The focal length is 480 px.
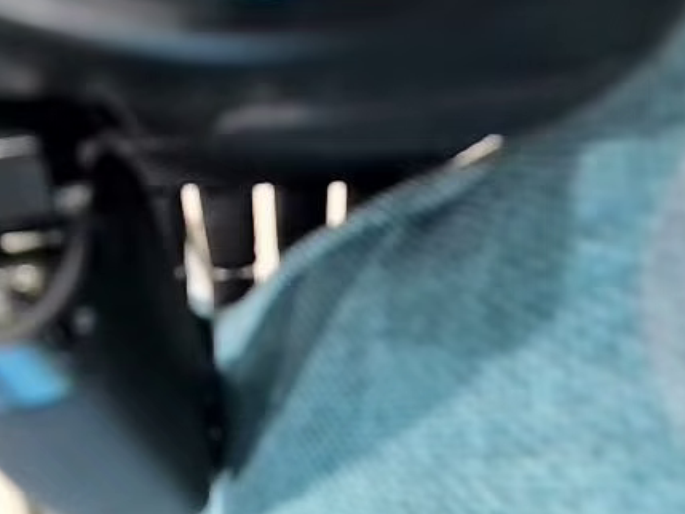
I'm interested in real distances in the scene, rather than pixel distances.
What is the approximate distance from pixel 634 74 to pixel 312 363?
5.8cm

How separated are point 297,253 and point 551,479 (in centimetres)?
4.5

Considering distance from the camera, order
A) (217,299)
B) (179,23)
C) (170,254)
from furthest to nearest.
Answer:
(217,299) > (170,254) > (179,23)

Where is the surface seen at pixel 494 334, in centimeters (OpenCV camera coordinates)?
(1.7, 0.9, 5.6)

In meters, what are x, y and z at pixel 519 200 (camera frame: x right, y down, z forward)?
(0.028, -0.009, 0.082)

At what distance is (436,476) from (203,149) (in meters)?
0.047

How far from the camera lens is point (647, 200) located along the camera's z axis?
0.071 meters

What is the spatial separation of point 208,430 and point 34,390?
3.1 centimetres

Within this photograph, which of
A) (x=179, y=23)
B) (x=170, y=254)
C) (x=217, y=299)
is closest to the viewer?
(x=179, y=23)

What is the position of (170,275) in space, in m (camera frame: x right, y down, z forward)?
(-0.021, 0.002, 0.055)

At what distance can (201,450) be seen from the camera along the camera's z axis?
6.4cm

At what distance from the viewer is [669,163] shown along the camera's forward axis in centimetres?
7.0

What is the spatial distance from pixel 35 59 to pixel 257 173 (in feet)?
0.122

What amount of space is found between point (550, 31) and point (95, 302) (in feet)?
0.178

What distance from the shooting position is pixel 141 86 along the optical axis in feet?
0.134

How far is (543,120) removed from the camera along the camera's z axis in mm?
71

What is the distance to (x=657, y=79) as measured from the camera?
2.95 inches

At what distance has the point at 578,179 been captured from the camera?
7.8 centimetres

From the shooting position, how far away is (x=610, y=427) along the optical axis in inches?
1.94

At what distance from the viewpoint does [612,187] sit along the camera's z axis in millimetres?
75

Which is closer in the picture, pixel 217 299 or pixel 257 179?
pixel 257 179

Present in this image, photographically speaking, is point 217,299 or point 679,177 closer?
point 679,177

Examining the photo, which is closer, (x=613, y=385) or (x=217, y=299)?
(x=613, y=385)
